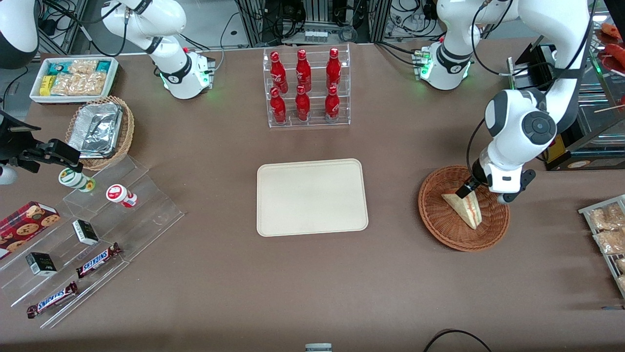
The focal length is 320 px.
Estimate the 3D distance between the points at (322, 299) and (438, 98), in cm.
87.1
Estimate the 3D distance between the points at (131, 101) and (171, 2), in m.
0.529
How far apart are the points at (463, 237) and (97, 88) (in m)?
1.471
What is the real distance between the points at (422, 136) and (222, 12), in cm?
197.7
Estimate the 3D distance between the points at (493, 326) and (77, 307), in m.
1.290
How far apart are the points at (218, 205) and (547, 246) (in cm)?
109.9
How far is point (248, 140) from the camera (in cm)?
122.4
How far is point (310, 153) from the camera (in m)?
1.185
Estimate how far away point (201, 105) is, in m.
1.297
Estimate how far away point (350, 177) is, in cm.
114.1
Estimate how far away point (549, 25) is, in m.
0.633
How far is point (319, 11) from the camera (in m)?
2.132
